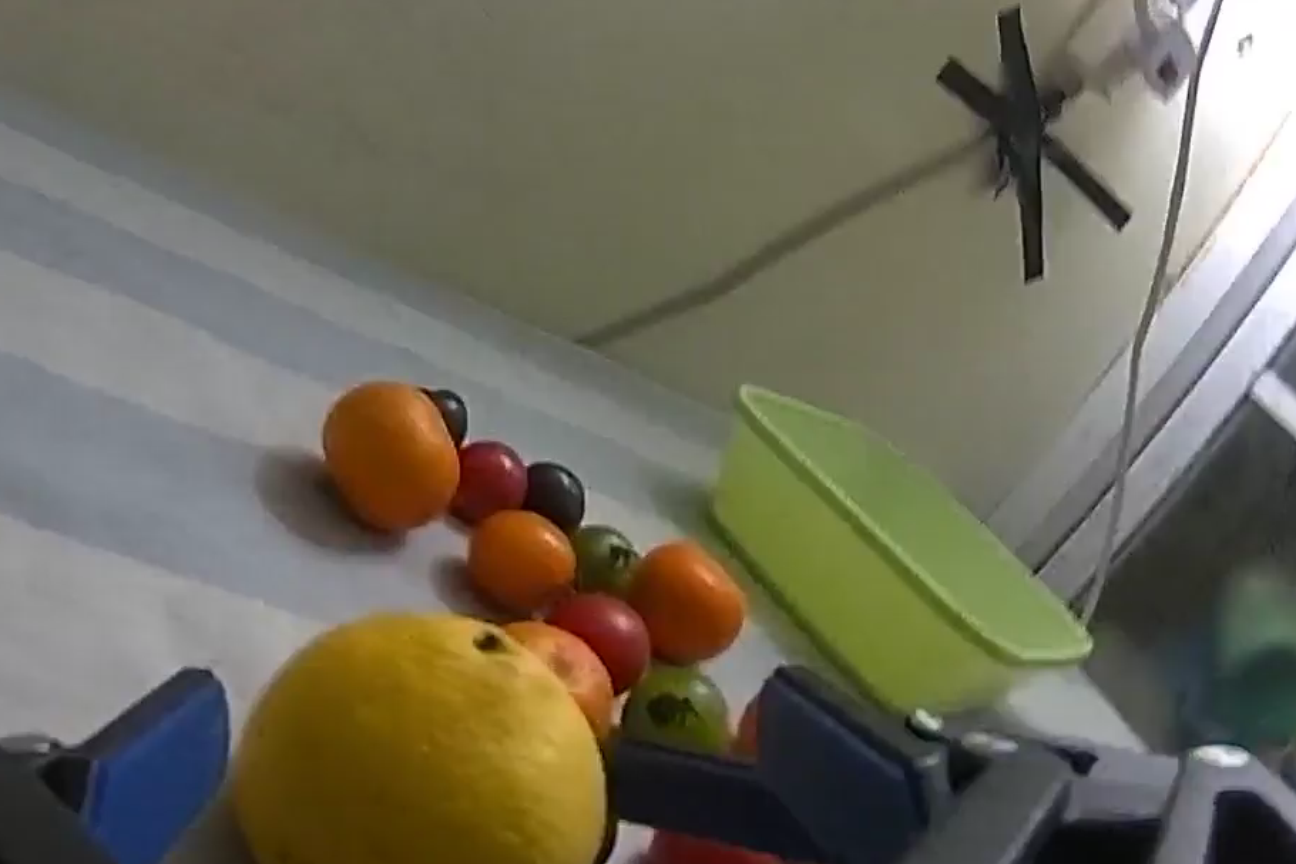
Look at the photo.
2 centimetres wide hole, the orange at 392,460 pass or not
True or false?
false
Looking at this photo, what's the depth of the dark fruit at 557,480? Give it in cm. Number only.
32.7
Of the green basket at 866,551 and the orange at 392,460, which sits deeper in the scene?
green basket
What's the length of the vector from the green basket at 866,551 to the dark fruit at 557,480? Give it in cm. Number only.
14.5
